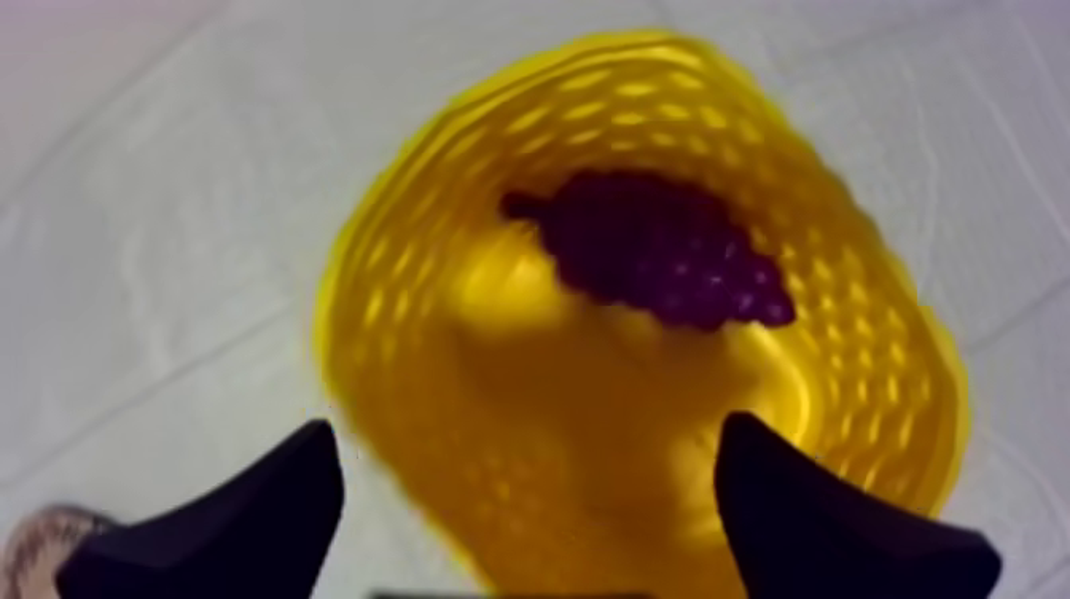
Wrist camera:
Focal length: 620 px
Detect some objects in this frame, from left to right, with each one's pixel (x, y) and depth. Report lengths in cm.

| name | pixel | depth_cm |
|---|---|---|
| yellow plastic basket | [559, 443] | 28.9 |
| purple grape bunch | [659, 246] | 26.7 |

